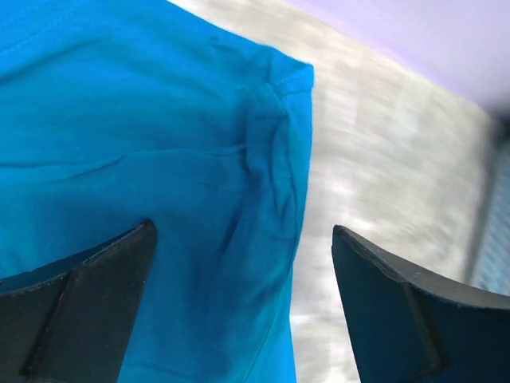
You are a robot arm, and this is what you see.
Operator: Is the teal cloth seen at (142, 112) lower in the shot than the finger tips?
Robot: no
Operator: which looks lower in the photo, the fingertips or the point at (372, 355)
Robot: the point at (372, 355)
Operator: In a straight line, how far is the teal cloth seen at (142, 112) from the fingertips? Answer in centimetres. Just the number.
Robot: 7.1
